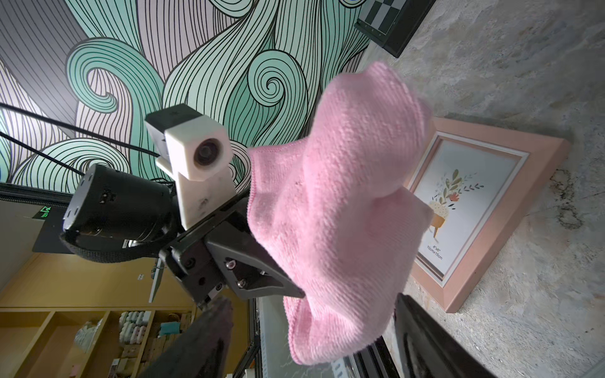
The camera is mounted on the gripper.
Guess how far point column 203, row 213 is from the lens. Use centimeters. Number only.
18.5
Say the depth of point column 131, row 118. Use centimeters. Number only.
53.9
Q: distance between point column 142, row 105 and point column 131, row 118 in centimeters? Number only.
4.6
